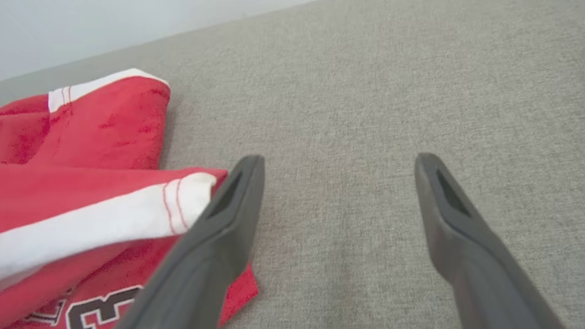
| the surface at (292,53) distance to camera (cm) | 29.4 |
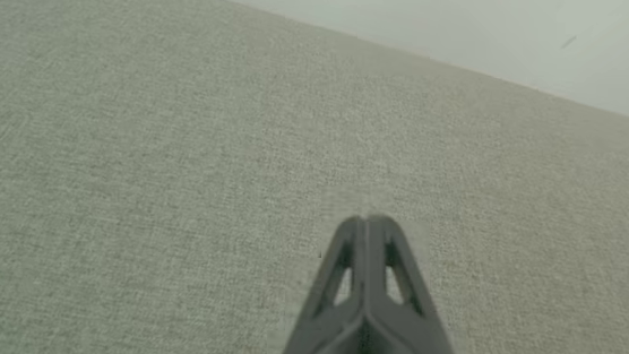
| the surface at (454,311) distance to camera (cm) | 20.7 |
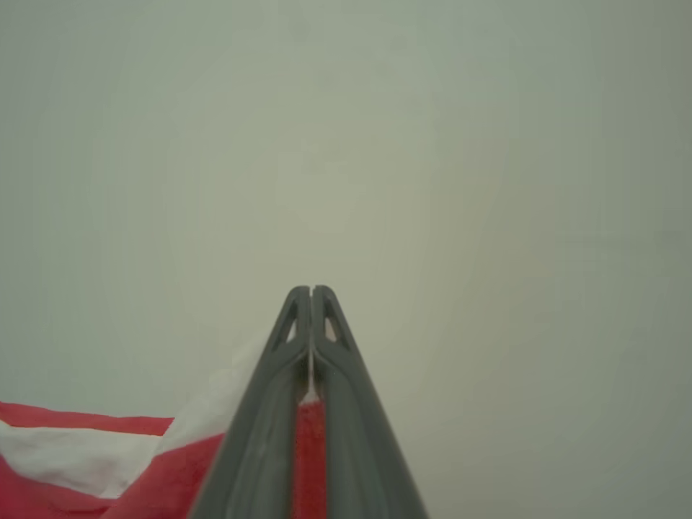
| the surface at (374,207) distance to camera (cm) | 34.8 |
